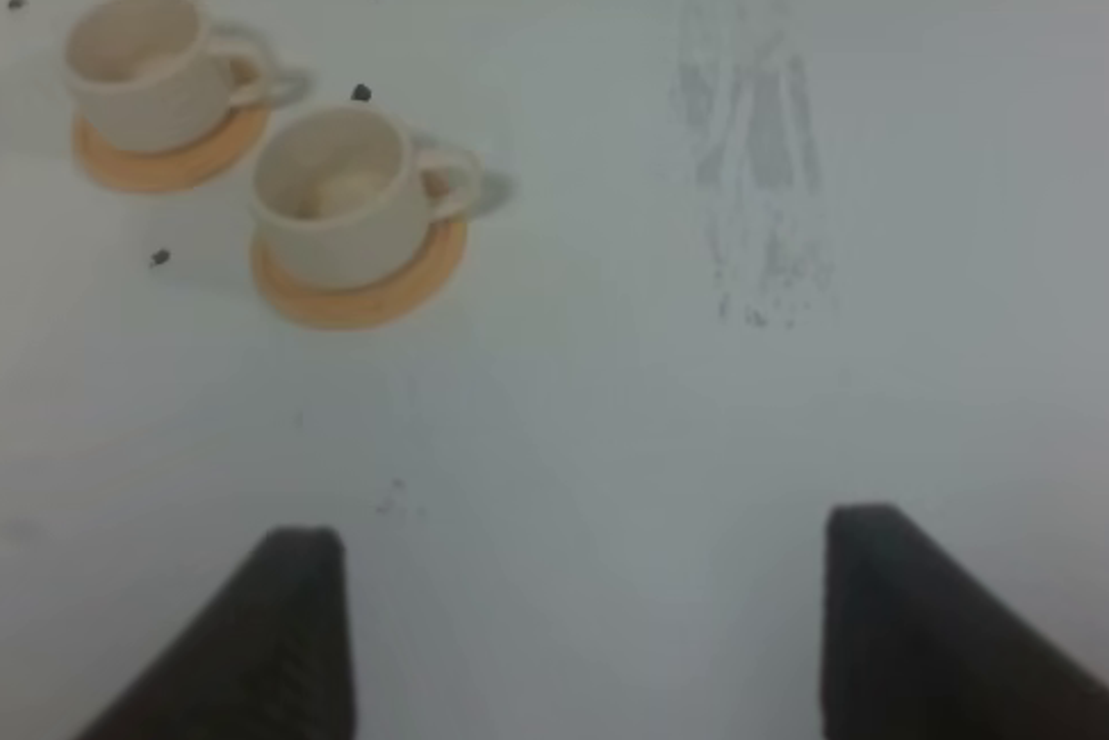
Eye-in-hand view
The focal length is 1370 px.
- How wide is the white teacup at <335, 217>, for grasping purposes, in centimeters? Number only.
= 5.9
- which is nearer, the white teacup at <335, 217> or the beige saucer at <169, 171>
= white teacup
